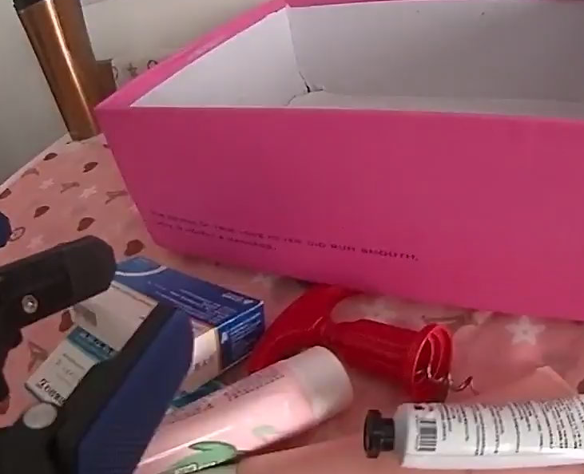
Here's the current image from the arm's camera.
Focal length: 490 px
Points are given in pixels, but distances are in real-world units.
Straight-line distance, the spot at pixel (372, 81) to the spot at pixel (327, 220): 0.25 m.
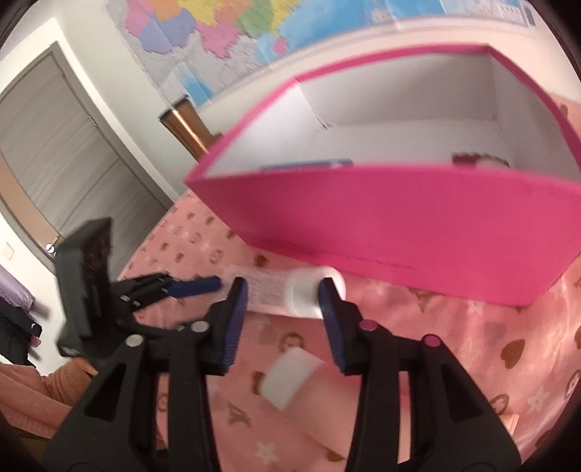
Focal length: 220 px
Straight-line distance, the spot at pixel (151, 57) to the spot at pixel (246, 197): 0.68 m.
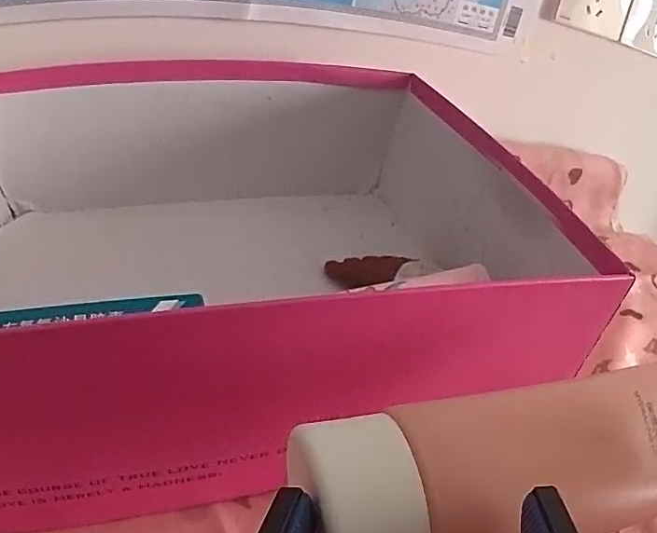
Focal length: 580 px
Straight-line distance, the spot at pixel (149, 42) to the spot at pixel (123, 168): 0.09 m.
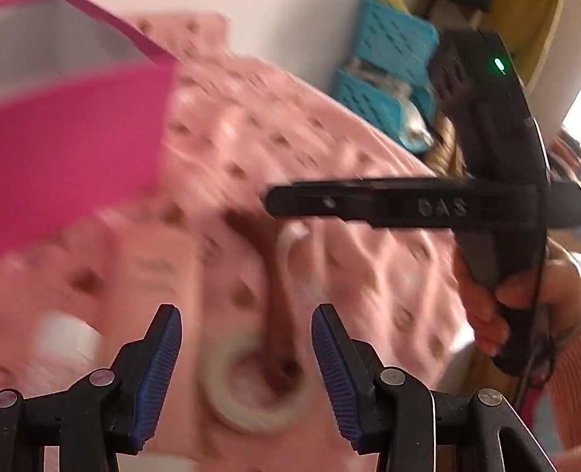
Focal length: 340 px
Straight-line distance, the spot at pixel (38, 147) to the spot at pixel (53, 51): 0.25 m.
